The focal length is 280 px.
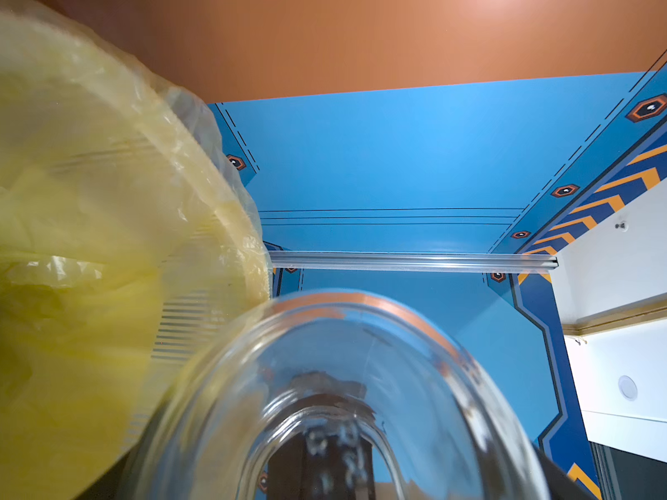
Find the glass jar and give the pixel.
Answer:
(334, 390)

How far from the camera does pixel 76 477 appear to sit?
0.21 m

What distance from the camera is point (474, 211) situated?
665mm

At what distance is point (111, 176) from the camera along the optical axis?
14.9 cm

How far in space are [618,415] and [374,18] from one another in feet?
8.97

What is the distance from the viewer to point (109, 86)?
10.5 cm

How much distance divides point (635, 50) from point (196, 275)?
1.774 ft

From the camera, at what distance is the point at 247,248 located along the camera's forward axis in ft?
0.73

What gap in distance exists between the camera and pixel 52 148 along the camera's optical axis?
0.13 metres

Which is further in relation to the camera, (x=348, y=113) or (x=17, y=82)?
(x=348, y=113)

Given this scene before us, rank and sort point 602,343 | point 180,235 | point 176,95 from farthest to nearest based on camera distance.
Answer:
point 602,343
point 180,235
point 176,95

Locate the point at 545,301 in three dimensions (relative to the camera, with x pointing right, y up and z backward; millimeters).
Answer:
(627, -144, -827)

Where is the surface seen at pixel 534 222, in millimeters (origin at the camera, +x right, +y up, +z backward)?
(495, 64, -683)

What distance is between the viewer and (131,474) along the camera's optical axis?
6.3cm

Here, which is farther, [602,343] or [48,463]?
[602,343]

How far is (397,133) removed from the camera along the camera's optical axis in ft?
1.55

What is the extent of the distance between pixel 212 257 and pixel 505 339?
85.9 cm

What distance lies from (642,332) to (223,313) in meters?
2.48
